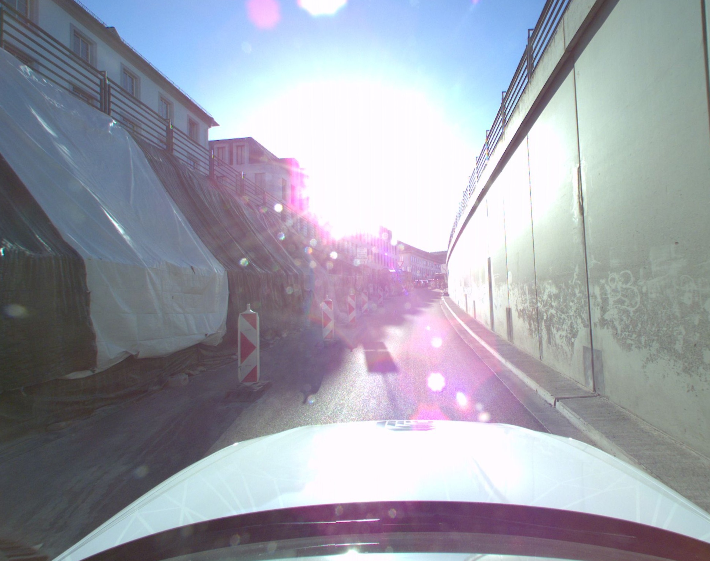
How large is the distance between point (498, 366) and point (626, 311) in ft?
10.2

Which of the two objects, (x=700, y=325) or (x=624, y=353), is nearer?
(x=700, y=325)

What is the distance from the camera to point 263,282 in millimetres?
9973

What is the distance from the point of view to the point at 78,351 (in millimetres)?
4562

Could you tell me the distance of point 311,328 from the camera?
1292 cm

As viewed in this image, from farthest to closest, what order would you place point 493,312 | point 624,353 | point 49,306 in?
1. point 493,312
2. point 49,306
3. point 624,353

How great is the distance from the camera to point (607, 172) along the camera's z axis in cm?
372

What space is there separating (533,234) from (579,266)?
185cm

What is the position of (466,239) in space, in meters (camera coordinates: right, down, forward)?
(4.95, -1.76, 15.12)

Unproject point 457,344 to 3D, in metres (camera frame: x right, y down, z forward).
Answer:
(2.63, 1.60, 8.68)

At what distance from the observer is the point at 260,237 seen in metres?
13.0

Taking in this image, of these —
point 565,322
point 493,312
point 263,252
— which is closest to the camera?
point 565,322

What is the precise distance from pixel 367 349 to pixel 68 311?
5573mm

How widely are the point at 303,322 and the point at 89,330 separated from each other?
8.05m

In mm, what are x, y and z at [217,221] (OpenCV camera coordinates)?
(-3750, -1639, 10583)

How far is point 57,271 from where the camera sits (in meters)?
4.41

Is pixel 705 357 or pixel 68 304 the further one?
pixel 68 304

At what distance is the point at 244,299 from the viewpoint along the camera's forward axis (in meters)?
8.89

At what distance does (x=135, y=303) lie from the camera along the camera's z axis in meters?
5.51

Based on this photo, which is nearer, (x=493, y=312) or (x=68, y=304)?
(x=68, y=304)

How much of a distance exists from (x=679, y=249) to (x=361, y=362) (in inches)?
216

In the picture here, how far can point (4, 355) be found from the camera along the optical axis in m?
3.83

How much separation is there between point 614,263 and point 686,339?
121 cm
